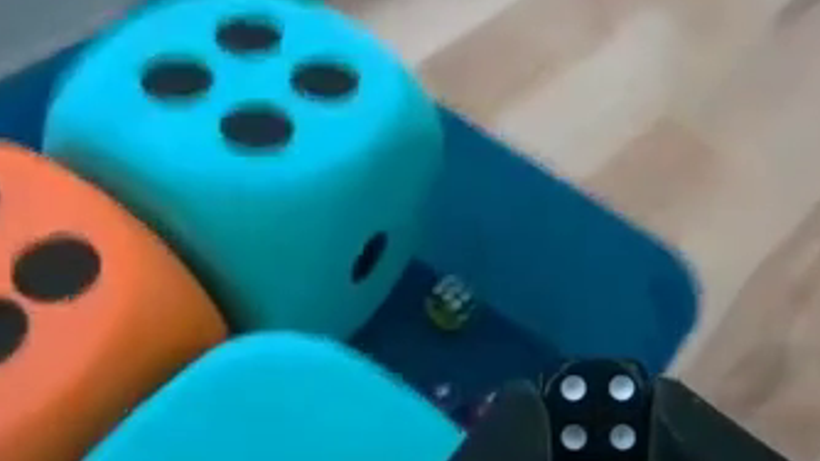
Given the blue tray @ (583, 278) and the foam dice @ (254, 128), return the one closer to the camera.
the foam dice
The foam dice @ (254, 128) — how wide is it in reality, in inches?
4 inches
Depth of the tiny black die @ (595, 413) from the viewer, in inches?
4 inches
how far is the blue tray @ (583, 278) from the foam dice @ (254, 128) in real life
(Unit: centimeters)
11 centimeters
